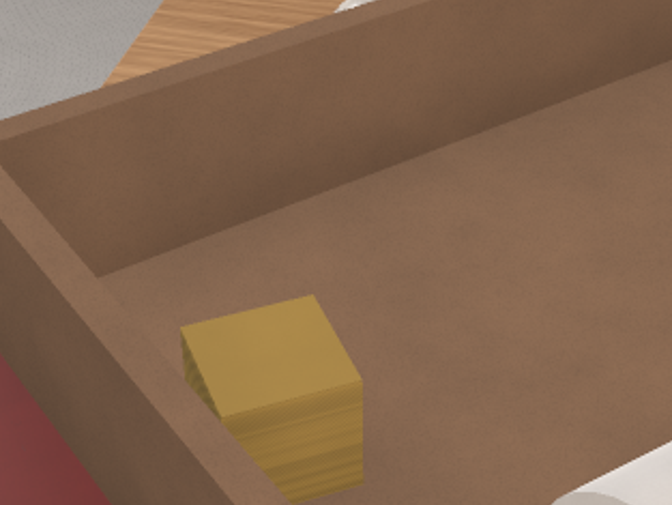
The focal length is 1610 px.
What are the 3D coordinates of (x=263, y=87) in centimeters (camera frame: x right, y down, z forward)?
(-2.7, -6.2, 60.7)

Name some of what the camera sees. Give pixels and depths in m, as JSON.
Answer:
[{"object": "block", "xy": [282, 394], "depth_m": 0.491}]

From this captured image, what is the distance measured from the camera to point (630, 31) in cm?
70.6

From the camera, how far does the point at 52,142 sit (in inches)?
22.35

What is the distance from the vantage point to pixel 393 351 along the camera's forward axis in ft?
1.88

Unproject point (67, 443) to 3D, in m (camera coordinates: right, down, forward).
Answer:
(-0.089, 0.063, 0.544)

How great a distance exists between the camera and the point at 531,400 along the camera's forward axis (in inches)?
21.72

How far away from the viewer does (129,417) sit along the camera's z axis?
18.56 inches

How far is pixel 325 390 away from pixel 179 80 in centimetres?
14.9

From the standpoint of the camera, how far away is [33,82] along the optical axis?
8.247 ft

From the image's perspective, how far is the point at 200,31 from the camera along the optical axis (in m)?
0.77

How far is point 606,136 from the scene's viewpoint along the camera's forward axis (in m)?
0.68
